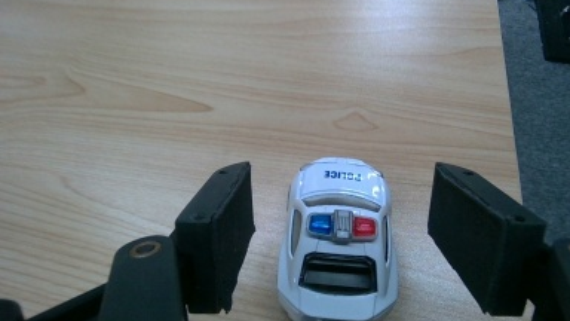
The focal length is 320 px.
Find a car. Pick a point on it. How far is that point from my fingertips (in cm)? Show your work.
Where the fingertips would meet: at (339, 192), depth ≈ 11.2 cm
Car: at (337, 263), depth ≈ 10.0 cm
Forward = object depth - fingertip depth = 10.0 - 11.2 = -1.2 cm
Right of the fingertips ≈ -0.2 cm
Down from the fingertips ≈ 2.1 cm
Total distance = sqrt(forward^2 + right^2 + down^2) = sqrt((-1.2)^2 + (-0.2)^2 + 2.1^2) = 2.4 cm
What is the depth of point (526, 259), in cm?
6.9
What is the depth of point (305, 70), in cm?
17.8
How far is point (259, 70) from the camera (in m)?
0.178
